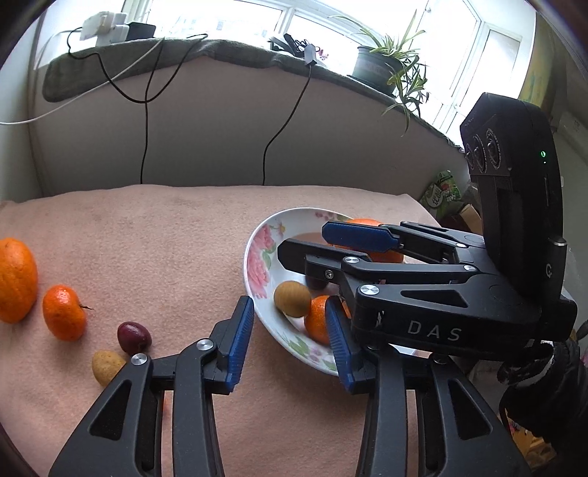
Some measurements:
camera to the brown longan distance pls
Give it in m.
0.147 metres
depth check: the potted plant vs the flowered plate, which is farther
the potted plant
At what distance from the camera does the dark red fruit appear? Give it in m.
0.111 metres
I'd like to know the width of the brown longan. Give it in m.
0.026 metres
